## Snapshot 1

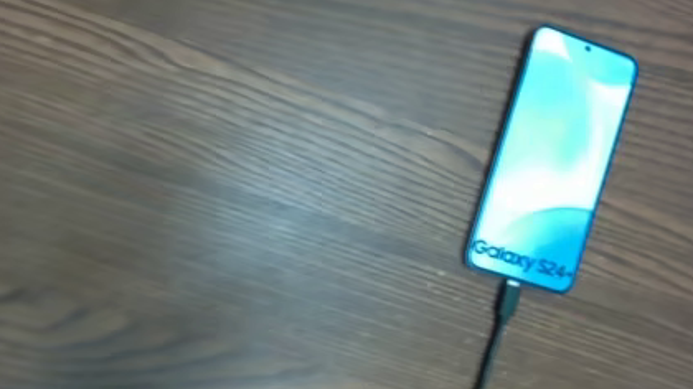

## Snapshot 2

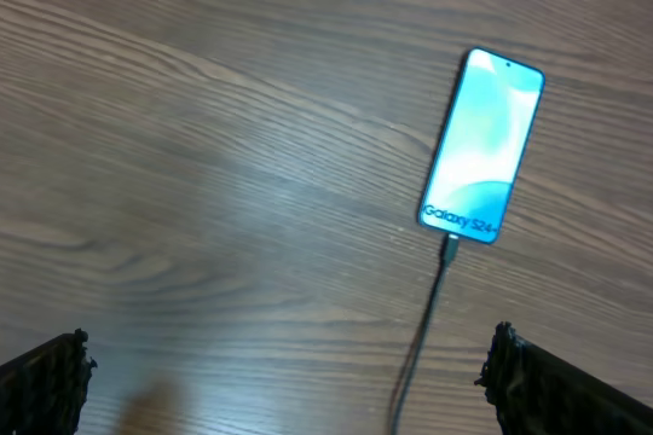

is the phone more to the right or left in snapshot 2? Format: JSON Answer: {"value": "right"}
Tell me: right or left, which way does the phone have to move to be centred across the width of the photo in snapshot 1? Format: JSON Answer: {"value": "left"}
